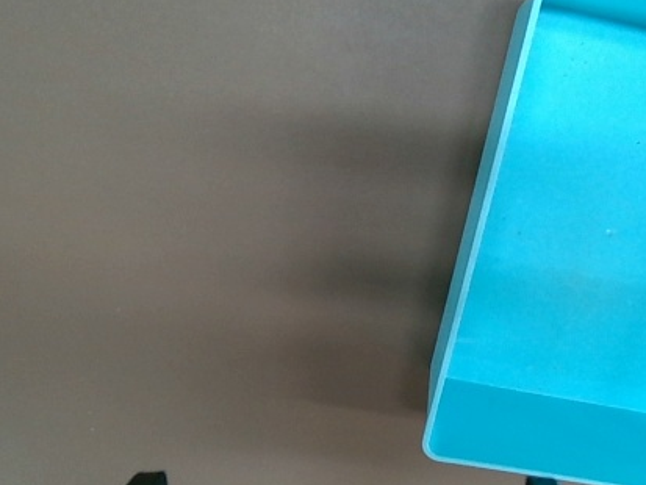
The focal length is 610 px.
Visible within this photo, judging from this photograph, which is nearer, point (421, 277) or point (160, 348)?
point (421, 277)

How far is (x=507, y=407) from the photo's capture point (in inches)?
18.59

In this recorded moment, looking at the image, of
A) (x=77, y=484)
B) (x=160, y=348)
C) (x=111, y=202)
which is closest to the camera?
(x=111, y=202)

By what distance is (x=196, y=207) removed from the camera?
1.584 feet

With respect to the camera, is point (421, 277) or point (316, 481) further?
point (316, 481)

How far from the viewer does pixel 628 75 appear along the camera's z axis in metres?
0.41

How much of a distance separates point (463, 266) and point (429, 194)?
8.5 centimetres

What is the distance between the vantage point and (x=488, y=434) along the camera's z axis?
1.433ft

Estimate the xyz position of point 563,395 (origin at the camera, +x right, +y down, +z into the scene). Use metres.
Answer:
(0.205, 0.130, 0.492)

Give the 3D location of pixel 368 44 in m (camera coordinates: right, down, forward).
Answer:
(0.033, -0.139, 0.431)

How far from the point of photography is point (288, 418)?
0.53 meters

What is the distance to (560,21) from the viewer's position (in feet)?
1.34

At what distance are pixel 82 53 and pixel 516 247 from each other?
35.0 cm

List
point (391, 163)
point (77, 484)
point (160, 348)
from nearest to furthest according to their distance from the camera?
point (391, 163), point (160, 348), point (77, 484)

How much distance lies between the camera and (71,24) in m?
0.45

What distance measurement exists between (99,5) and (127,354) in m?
0.27

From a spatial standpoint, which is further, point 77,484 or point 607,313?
point 77,484

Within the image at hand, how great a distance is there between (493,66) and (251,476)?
1.341 ft

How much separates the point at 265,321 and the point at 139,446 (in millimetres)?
175

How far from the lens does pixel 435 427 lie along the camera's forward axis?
0.43m

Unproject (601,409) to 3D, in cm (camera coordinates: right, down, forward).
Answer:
(23.6, 14.2, 48.5)

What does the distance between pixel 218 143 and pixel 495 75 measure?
8.21 inches

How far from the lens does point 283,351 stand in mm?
511
